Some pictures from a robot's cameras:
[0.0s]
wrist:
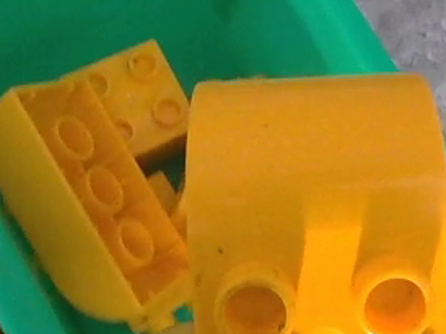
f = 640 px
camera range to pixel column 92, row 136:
19 cm
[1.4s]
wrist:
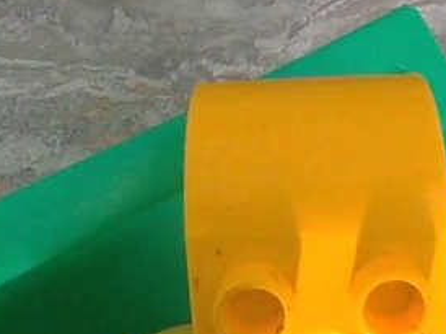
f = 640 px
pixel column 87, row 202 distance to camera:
9 cm
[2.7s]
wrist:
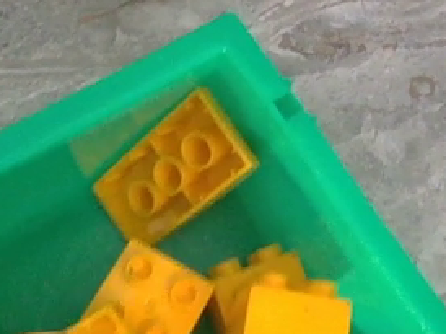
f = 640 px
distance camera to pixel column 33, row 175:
19 cm
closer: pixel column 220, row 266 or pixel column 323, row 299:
pixel column 323, row 299
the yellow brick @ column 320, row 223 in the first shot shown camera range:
8 cm
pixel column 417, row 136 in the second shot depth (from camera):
8 cm
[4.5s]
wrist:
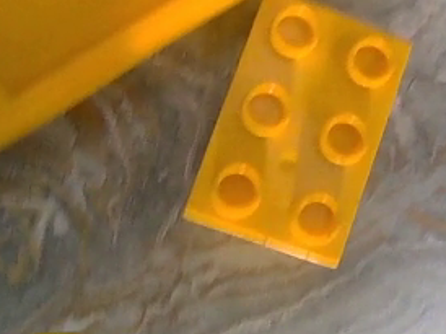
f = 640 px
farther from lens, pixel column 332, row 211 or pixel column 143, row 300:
pixel column 143, row 300
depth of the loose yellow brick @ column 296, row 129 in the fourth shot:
12 cm
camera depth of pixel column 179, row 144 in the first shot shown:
21 cm
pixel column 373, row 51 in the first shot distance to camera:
18 cm
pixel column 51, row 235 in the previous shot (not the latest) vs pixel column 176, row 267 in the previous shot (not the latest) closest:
pixel column 176, row 267 in the previous shot (not the latest)
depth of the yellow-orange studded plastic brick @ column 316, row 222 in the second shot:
8 cm
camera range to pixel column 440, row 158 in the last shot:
14 cm
